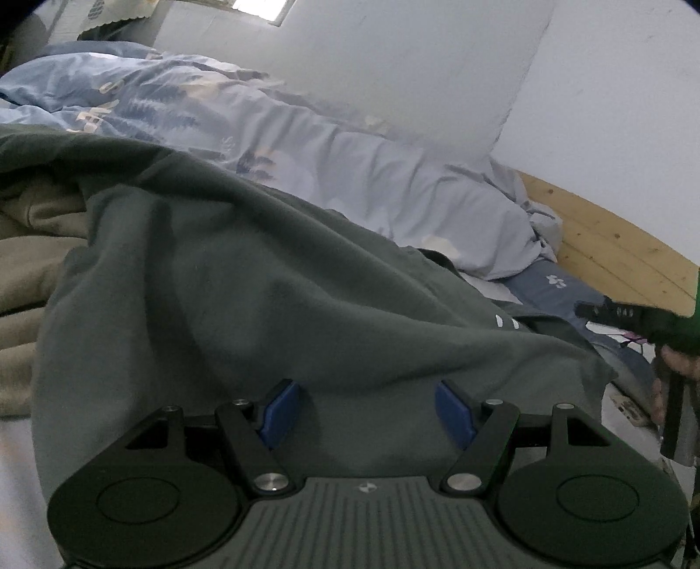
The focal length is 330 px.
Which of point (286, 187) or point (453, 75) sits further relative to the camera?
point (453, 75)

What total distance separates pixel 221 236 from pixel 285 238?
0.04 meters

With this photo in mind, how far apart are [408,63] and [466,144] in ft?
1.58

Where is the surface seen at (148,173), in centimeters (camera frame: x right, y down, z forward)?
(-11.5, -7.1, 13.4)

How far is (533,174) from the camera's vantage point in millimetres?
1203

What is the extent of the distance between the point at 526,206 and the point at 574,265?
272 mm

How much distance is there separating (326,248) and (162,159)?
0.11 m

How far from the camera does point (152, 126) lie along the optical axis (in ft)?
1.51

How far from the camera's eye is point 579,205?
979 millimetres

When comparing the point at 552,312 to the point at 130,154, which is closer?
the point at 130,154

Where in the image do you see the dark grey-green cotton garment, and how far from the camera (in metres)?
(245, 280), 0.154 metres

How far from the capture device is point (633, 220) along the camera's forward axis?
0.82m

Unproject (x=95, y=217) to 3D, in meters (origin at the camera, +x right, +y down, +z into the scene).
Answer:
(-0.133, -0.044, 0.115)

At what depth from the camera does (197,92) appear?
0.53m

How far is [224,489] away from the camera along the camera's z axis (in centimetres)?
5.5

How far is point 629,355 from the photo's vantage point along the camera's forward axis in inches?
19.76

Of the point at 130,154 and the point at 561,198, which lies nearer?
the point at 130,154

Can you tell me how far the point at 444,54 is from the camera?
3.544 ft
